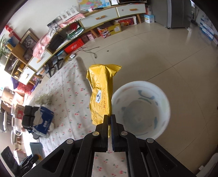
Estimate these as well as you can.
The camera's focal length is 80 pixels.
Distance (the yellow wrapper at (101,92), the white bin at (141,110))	29.1 centimeters
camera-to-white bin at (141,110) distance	35.8 centimeters
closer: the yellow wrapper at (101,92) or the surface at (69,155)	The surface at (69,155)
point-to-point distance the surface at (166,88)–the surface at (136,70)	26.3 centimeters
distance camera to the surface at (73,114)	26.1 centimeters
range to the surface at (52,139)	25.3 centimeters
